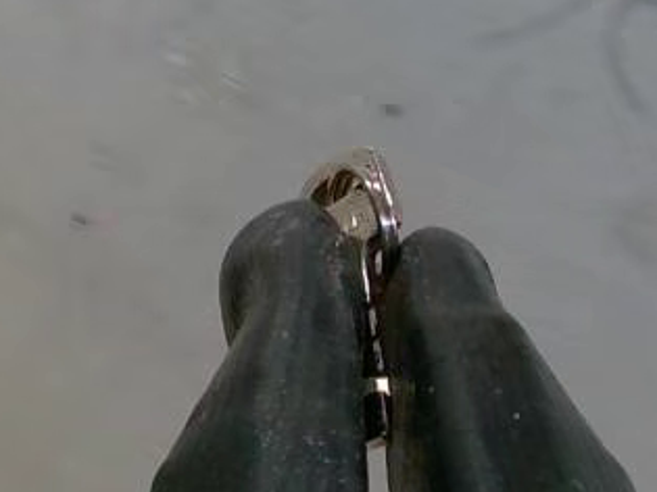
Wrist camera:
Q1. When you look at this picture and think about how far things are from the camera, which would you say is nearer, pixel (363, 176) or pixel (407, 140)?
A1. Pixel (363, 176), it seems.

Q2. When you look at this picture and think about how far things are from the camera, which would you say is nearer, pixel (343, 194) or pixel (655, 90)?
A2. Pixel (343, 194), it seems.

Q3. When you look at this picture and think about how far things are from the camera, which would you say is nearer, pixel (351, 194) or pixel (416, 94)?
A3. Pixel (351, 194), it seems.

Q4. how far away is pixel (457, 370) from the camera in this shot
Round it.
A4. Roughly 7 centimeters from the viewpoint.

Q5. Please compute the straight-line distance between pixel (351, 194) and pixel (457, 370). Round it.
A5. It comes to 4 centimeters.

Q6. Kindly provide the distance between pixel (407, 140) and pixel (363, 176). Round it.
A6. It comes to 39 centimeters.

